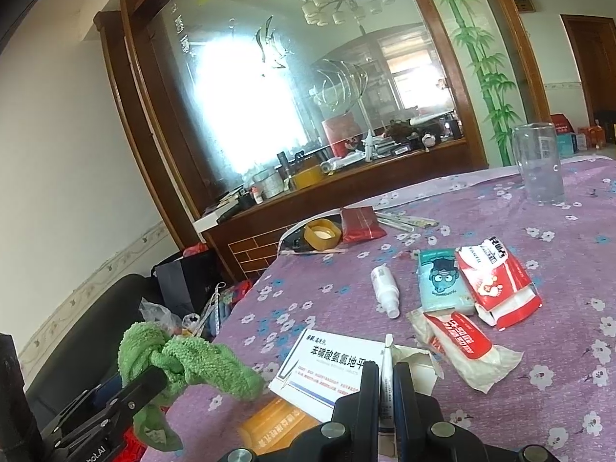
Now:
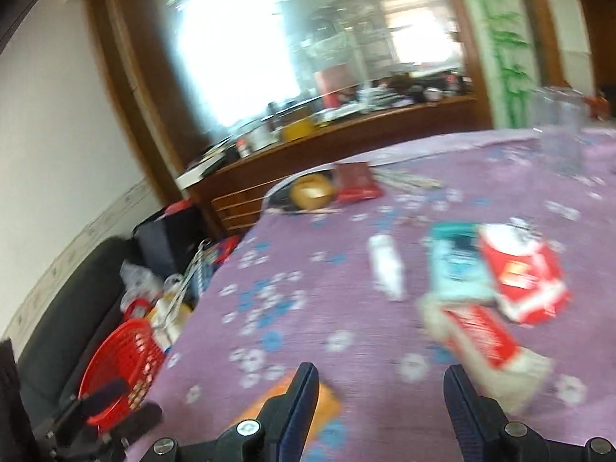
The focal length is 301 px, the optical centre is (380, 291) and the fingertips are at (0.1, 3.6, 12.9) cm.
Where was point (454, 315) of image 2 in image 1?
[435, 319]
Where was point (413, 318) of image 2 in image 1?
[408, 330]
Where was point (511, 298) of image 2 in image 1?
[486, 305]
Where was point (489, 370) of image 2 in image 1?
[466, 364]
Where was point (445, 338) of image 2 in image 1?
[431, 343]
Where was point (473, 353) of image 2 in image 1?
[454, 351]
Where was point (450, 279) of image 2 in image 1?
[436, 294]
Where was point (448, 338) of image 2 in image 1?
[433, 342]
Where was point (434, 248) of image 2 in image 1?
[422, 271]
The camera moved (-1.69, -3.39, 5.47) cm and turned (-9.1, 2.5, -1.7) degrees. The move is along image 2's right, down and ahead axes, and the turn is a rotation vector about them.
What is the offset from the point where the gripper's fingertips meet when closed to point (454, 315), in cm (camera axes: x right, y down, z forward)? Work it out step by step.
In image 1: (435, 319)
Lens distortion: small
Corrected for the turn = (435, 319) rotated by (9.1, -2.5, 1.7) degrees = (421, 272)
Parallax in y = 272 - 315 = -43 px
Pixels from centre = 272 - 291 = -19 px
Depth = (focal length * move down - pixels from centre * move ahead) / parallax = (301 * (-3.39) - (-19) * 5.47) / (-43) = (-1020.39 - (-103.93)) / (-43) = -916.46 / (-43) = 21.3 cm
Right of the camera: about 5.4 cm
Down from the camera: about 1.7 cm
Offset = (right, down, depth) - fingertips = (5.4, 1.7, 21.3) - (0.1, 3.6, 12.9) = (5.3, -1.9, 8.4) cm
Between the fingers? no
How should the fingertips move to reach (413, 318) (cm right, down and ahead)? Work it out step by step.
In image 1: (408, 330)
Lens distortion: small
Corrected for the turn = (408, 330) rotated by (9.1, -2.5, 1.7) degrees = (394, 283)
Parallax in y = 283 - 318 = -35 px
Pixels from centre = 283 - 291 = -8 px
Depth = (focal length * move down - pixels from centre * move ahead) / parallax = (301 * (-3.39) - (-8) * 5.47) / (-35) = (-1020.39 - (-43.76)) / (-35) = -976.63 / (-35) = 27.9 cm
Right of the camera = (x - centre x) * depth / focal length = (413 - 380) * 27.9 / 301 = 3.1 cm
Down from the camera = (y - centre y) * depth / focal length = (318 - 291) * 27.9 / 301 = 2.5 cm
Offset = (right, down, depth) - fingertips = (3.1, 2.5, 27.9) - (0.1, 3.6, 12.9) = (3.0, -1.1, 15.0) cm
Between the fingers? no
